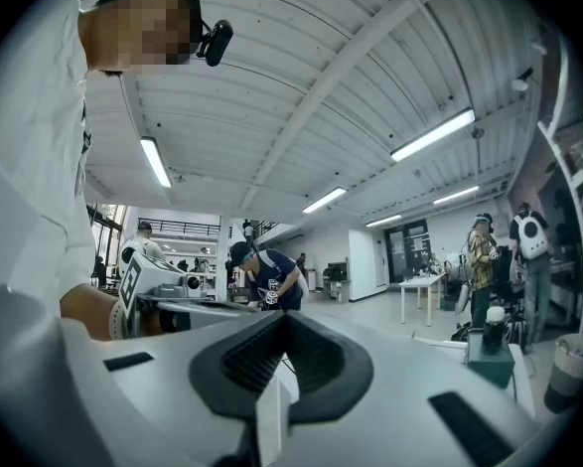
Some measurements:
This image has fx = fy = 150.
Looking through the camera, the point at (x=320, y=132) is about 162.2 centimetres away.
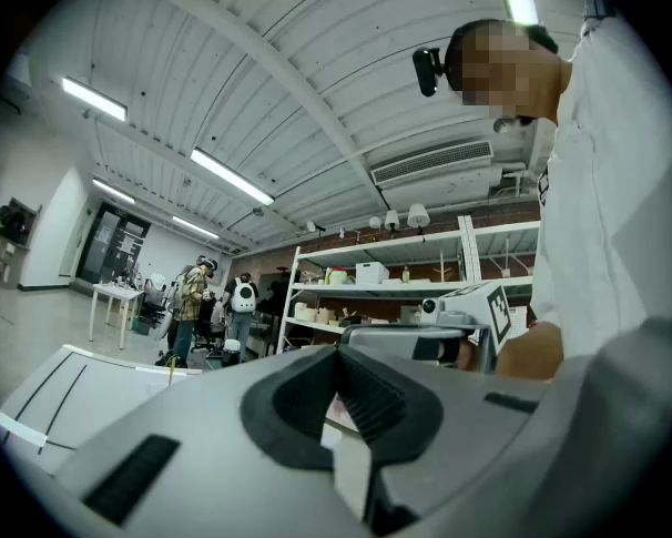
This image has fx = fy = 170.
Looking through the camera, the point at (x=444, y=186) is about 134.3 centimetres away.
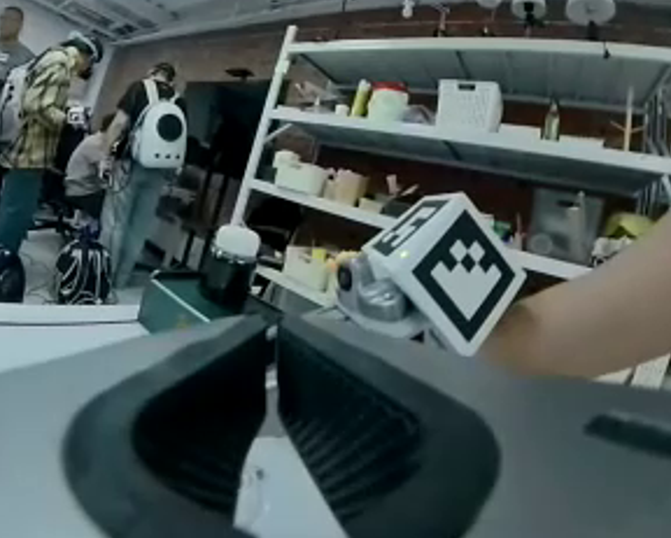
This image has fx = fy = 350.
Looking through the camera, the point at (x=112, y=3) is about 261.3 centimetres away.
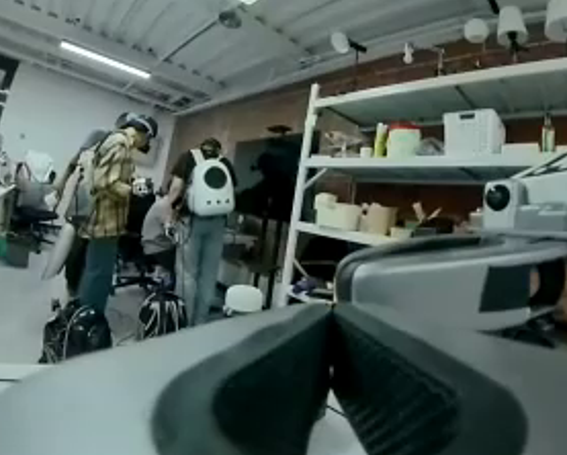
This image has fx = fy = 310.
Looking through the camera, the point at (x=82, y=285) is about 166.5 centimetres away.
